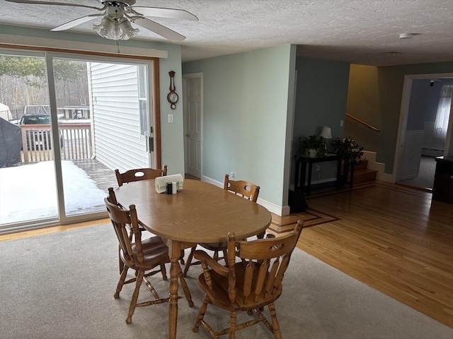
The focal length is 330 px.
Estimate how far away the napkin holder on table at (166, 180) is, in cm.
275.2
